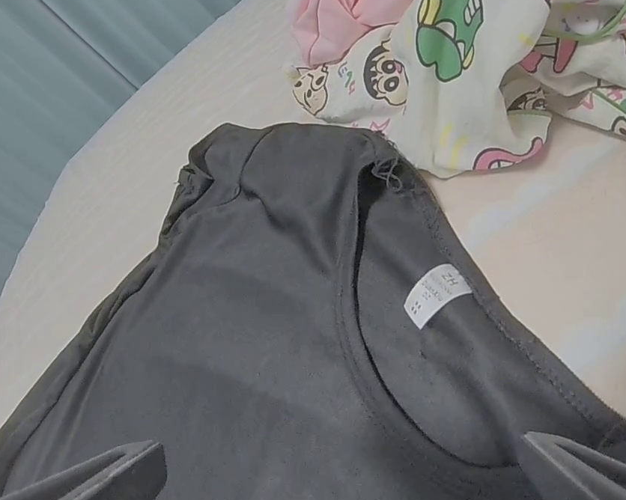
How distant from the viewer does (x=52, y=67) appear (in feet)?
4.320

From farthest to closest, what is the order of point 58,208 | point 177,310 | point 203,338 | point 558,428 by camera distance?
1. point 58,208
2. point 177,310
3. point 203,338
4. point 558,428

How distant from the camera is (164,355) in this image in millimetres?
273

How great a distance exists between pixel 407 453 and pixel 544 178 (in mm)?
147

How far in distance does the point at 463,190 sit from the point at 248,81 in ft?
1.308

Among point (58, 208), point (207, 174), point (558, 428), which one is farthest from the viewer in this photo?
point (58, 208)

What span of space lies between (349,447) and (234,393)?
8.3cm

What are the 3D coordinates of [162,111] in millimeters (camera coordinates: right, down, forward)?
(-298, -272, 720)

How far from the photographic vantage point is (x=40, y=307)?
1.807ft

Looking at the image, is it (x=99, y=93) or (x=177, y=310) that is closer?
(x=177, y=310)

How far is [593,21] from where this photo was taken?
0.137 metres

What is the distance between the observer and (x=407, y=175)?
0.697 feet

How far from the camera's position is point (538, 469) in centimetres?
7.7

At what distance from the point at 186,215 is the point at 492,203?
27.4 cm

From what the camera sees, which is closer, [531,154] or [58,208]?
[531,154]

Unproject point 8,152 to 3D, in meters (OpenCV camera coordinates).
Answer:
(-1.414, -0.451, 1.505)

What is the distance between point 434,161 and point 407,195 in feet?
0.083

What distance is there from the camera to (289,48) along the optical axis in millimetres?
484

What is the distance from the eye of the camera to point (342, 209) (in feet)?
0.770

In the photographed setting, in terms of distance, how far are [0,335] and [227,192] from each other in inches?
26.93

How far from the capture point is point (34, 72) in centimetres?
130.4

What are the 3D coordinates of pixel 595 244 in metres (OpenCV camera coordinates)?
(0.122, -0.003, 0.144)

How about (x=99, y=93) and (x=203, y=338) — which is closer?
(x=203, y=338)
